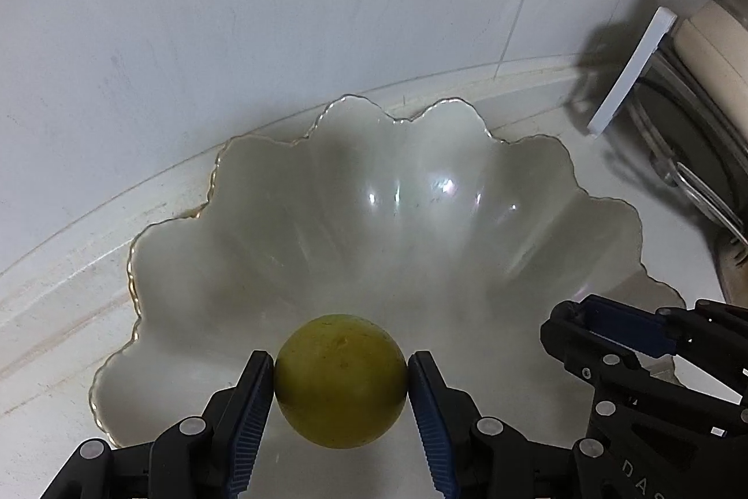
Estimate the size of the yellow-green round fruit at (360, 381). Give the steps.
Actual size ≈ 4.1 cm
Endpoints: (274, 381), (407, 381)
Apparent size = 407 - 274 = 133 px
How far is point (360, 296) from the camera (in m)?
0.191
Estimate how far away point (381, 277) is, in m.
0.195
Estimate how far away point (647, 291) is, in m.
0.145
